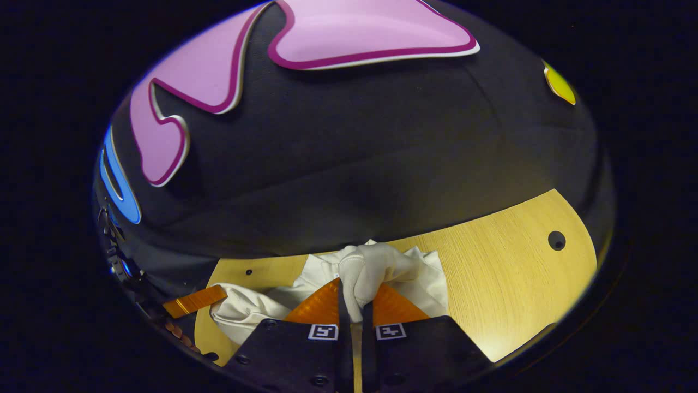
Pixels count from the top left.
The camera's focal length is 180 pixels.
[request] Quick one: the surface at (419, 136) nearer the lens than the surface at (460, 208)? Reply YES or NO.
[reply] YES
[request] Quick one: the surface at (271, 105) nearer the lens than the surface at (329, 310)? Reply YES or NO.
[reply] NO
[request] Quick one: the surface at (358, 158) nearer the lens than the surface at (246, 128)? Reply YES or NO.
[reply] NO
[request] Quick one: the surface at (400, 302) nearer the lens than the garment at (376, 267)? Reply YES or NO.
[reply] YES
[request] The surface at (400, 302) from the garment at (376, 267), distance?
[reply] approximately 0.039 metres
[request] Any idea how far the surface at (271, 105) is from the surface at (419, 136)?
[reply] approximately 0.133 metres
[request] In the actual world, the surface at (460, 208) is how far from the surface at (358, 158)?
[reply] approximately 0.216 metres
